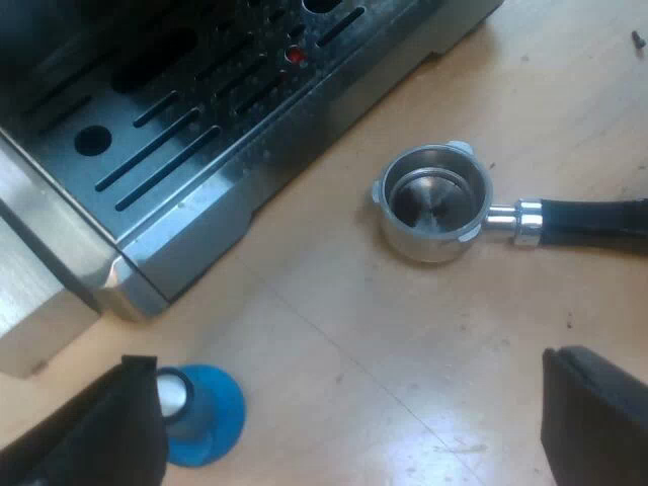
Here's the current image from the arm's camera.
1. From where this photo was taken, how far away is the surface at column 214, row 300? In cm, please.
34.2
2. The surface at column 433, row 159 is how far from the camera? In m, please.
0.340
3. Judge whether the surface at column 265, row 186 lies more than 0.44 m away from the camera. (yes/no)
no
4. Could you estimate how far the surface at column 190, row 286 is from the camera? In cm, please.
34.5
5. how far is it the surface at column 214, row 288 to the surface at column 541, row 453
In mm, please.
194
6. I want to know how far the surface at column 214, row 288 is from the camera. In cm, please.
34.5
